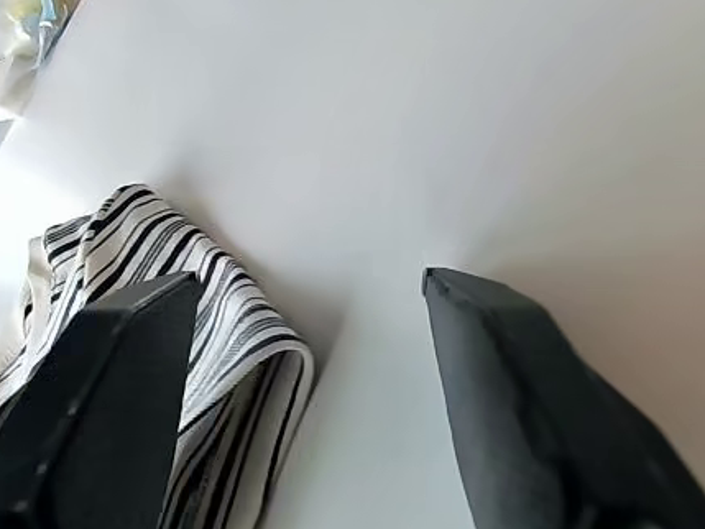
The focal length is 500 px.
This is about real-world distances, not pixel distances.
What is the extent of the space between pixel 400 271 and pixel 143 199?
12.1cm

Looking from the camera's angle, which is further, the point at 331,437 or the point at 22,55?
the point at 22,55

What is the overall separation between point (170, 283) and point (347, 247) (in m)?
0.04

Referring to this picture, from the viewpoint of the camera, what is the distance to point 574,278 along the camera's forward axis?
0.08 m

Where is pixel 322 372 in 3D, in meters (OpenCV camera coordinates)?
(-0.007, 0.024, 0.113)

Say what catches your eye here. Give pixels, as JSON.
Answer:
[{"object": "spread sleeve", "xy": [207, 322]}]

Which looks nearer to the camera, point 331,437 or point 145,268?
point 331,437

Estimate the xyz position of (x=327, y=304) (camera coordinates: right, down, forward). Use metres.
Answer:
(-0.006, 0.009, 0.117)

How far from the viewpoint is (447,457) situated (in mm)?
89

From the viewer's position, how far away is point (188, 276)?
9.8 centimetres

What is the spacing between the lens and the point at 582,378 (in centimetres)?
6.4

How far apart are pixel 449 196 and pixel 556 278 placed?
2.8 cm

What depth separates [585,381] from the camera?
2.51 inches

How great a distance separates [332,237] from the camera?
4.86 inches

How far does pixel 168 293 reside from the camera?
8.5cm

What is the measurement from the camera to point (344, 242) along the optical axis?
0.12 meters

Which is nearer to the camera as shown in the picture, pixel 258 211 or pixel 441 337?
pixel 441 337
